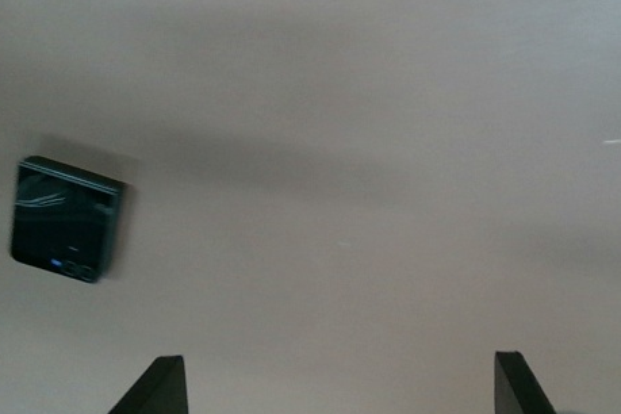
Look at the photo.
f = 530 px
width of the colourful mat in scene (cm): Not in view
the phone real width (cm): 8
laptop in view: False
